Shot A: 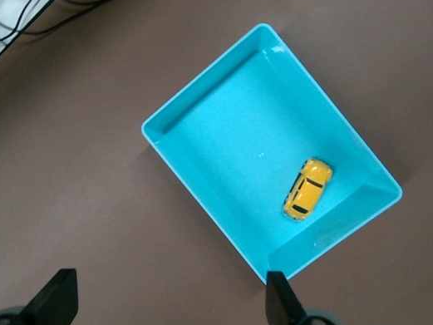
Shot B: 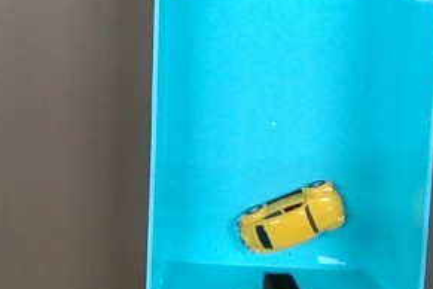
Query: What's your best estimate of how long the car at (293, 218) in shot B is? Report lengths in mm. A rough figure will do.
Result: 106 millimetres
